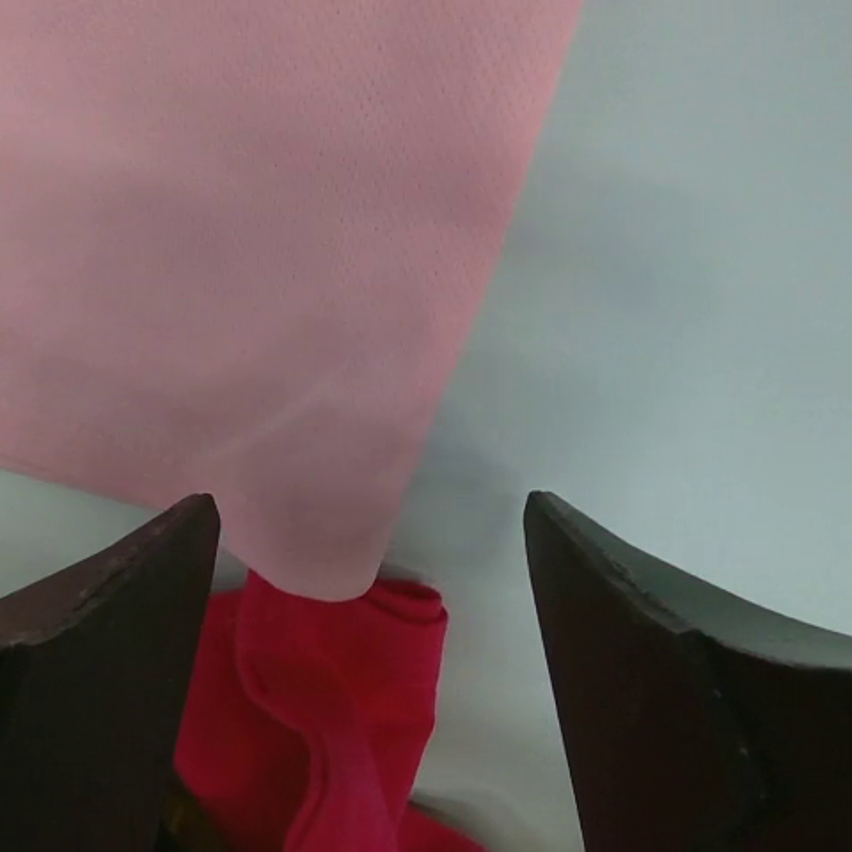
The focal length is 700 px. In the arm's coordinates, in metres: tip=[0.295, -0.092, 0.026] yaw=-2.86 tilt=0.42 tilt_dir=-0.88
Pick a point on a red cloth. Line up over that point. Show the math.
Red cloth: pixel (309, 709)
Spot straight below the gripper: (378, 482)
Error right in the image ≈ -0.014 m
Error up in the image ≈ -0.052 m
Image right, in the arm's axes = (cos(yaw), sin(yaw)) = (cos(-2.86), sin(-2.86)) = (-0.961, -0.278)
Image up, in the arm's axes = (-sin(yaw), cos(yaw)) = (0.278, -0.961)
Move = error right × image right + error up × image up = -0.014 × (-0.961, -0.278) + (-0.052) × (0.278, -0.961) = (-0.001, 0.054) m
New position = tip + move = (0.295, -0.092) + (-0.001, 0.054) = (0.294, -0.038) m
Distance to move = √((-0.001)² + 0.054²) = 0.054 m
Already lined up (within 0.02 m)? 0.054 ≥ 0.02, so no
